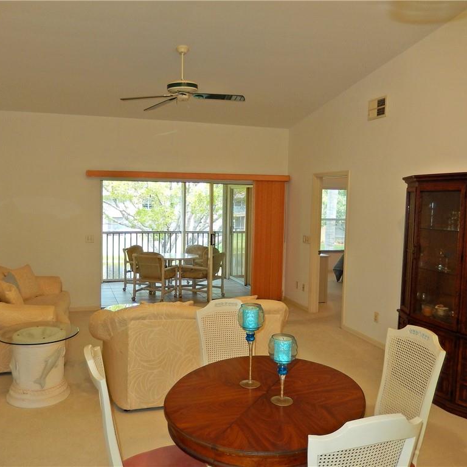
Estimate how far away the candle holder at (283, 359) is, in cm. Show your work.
Edge pixels: (282, 333), (282, 406)
Physical size ≈ 35.2 cm
Size in pixels = 406 - 333 = 73 px
Focal length ≈ 450 px
Distance = focal length × physical size / size in pixels = 450 × 35.2 / 73 = 217.0 cm
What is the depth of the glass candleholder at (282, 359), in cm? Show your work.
Edge pixels: (282, 333), (282, 406)
Physical size ≈ 35.4 cm
Size in pixels = 406 - 333 = 73 px
Distance = focal length × physical size / size in pixels = 450 × 35.4 / 73 = 218.2 cm
